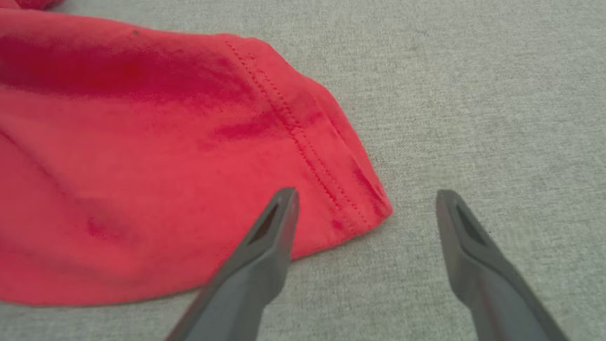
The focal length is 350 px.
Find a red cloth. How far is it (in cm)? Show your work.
Position in the image: (108, 137)
Edges: (77, 304), (159, 32)
Span in the image = sqrt((159 - 77)^2 + (304 - 32)^2) = 284 px
True span ≈ 10.8 cm
Depth = focal length * true span / span in the image = 350 * 10.8 / 284 = 13.3 cm
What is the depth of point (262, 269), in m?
0.08
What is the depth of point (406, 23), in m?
0.21
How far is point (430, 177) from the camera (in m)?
0.14
